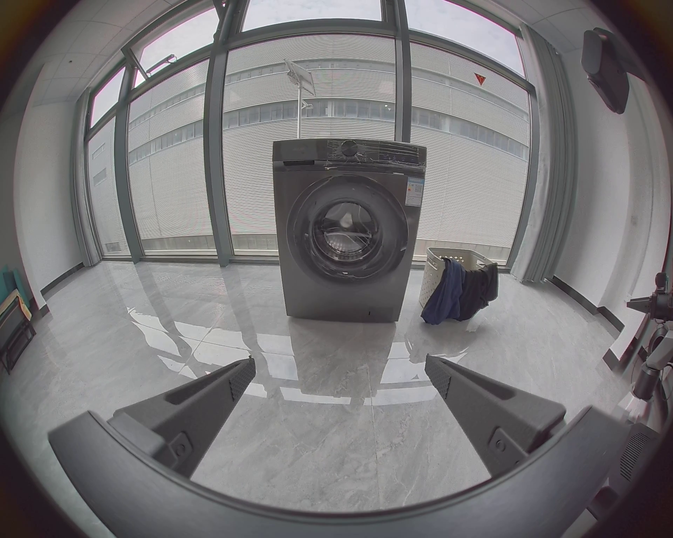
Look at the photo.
Query: Distance of the machine at pixel (x=346, y=232) from the lens?
Result: About 28.7 inches
Query: How much more remote from the camera is the point at (x=321, y=331) than the point at (x=304, y=245)?
Result: About 4.9 inches
Query: Any idea how far the machine at pixel (x=346, y=232) is from the point at (x=468, y=132)?
Result: About 59.6 inches
Query: What's the z-distance of the point at (x=458, y=209) from the camera?
Result: About 54.9 inches
Query: In this picture, how far from the camera is the point at (x=468, y=132)?
Result: About 43.0 inches
Query: Which object lies further away from the lens, the point at (x=275, y=300) or the point at (x=227, y=336)?
Result: The point at (x=275, y=300)
Query: In three-dimensional space, how far apart are the point at (x=321, y=331) and the point at (x=304, y=245)?
Result: About 17.0 inches
Query: Estimate depth: the point at (x=500, y=281).
Result: About 53.6 inches
